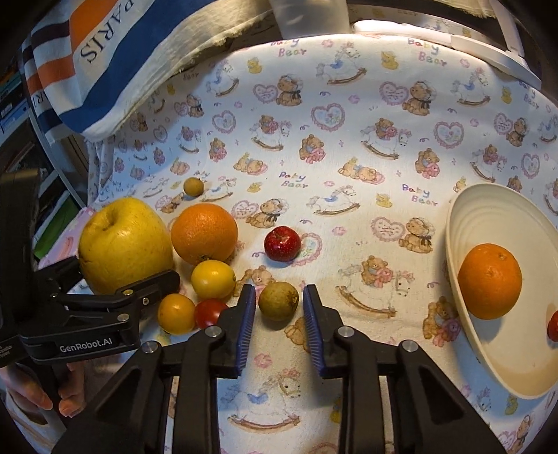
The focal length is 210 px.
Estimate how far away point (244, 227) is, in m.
0.19
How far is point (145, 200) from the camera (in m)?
0.27
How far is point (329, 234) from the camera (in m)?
0.17
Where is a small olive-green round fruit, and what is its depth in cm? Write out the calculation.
Pixel: (278, 300)
Endpoints: (278, 281), (278, 321)
Size in the image = 321 - 281 = 40 px
Actual size ~ 2.4 cm
Distance = focal length * actual size / size in the image = 210 * 2.4 / 40 = 12.6 cm
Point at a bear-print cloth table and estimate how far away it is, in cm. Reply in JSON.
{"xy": [349, 115], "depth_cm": 18.5}
